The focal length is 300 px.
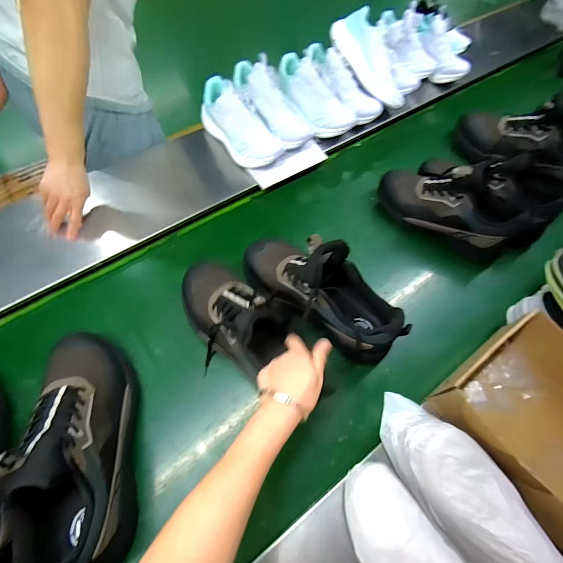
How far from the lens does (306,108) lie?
2.468ft

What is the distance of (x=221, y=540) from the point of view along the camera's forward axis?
0.862ft

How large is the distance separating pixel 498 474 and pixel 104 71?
95.3 centimetres

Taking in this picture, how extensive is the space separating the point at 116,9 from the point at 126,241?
1.438 feet

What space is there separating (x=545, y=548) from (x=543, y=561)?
0.046 feet

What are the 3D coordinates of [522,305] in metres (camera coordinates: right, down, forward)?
(0.431, 0.043, 0.533)

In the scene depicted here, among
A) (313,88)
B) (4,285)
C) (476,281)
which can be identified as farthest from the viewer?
(313,88)

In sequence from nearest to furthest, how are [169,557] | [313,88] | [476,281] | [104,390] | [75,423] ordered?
[169,557] < [75,423] < [104,390] < [476,281] < [313,88]

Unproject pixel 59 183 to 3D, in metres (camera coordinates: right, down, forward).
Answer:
(-0.411, -0.180, 0.578)

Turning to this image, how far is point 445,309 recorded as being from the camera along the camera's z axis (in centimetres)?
69.0

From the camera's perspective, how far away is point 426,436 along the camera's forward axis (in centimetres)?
38.7

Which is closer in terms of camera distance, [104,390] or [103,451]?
[103,451]

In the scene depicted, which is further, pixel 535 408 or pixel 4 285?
pixel 4 285

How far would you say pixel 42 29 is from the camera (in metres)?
0.462

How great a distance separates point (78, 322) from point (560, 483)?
86.0cm

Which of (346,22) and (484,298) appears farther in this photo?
(346,22)

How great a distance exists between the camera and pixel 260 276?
21.65 inches

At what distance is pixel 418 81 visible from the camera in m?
0.829

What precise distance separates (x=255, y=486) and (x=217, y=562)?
6.6 centimetres

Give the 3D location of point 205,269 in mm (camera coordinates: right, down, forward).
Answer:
(-141, -21, 572)

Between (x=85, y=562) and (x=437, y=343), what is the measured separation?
709 mm

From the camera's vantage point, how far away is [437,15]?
86.1 centimetres

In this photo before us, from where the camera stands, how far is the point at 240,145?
0.690m
